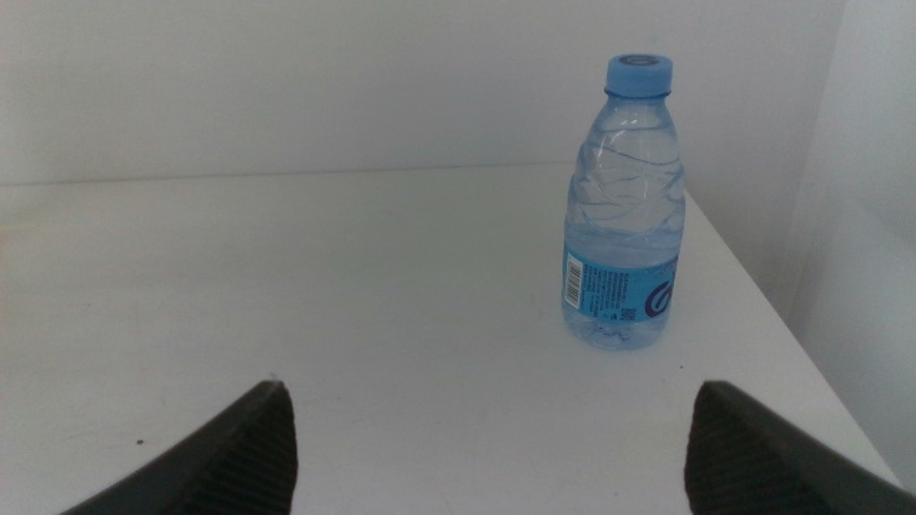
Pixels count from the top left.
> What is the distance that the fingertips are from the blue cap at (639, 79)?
24.1 cm
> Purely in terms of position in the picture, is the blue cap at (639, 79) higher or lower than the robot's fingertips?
higher
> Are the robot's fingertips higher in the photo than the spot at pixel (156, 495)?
yes
